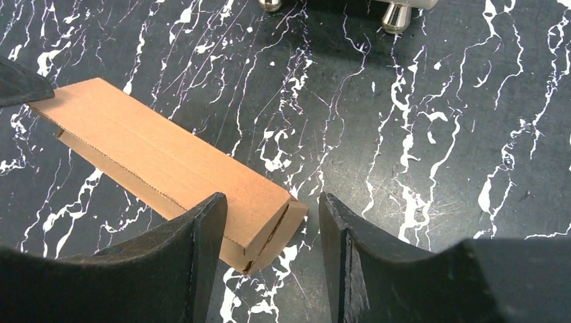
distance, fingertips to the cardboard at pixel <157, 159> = 2.9 in
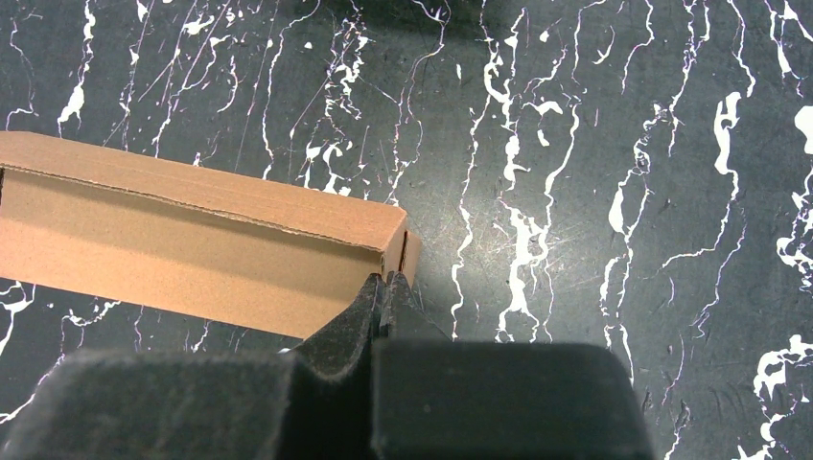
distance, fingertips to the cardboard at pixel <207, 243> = 3.1 in
